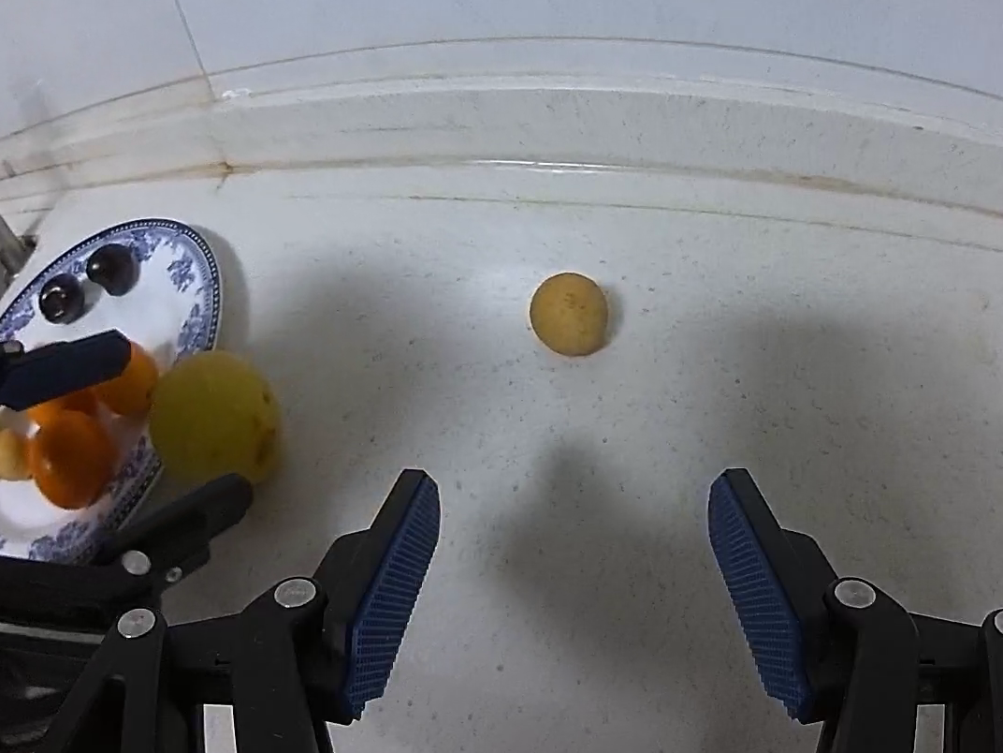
depth order the small yellow fruit at (567,312) vs the big yellow fruit at (214,414) - farther: small yellow fruit
